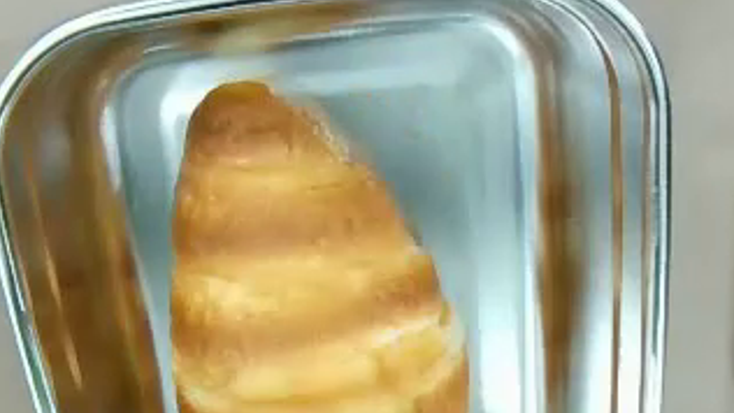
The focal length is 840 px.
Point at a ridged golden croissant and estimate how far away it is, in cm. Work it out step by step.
Location: (317, 383)
Edges: (173, 352), (465, 352)
Size in pixels = 465 - 173 = 292 px
Actual size ≈ 6.6 cm
Depth = focal length × actual size / size in pixels = 840 × 6.6 / 292 = 19.0 cm
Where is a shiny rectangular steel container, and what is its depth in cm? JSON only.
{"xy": [479, 114], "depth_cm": 20.1}
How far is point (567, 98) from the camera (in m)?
0.184
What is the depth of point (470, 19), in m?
0.192
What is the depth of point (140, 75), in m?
0.187
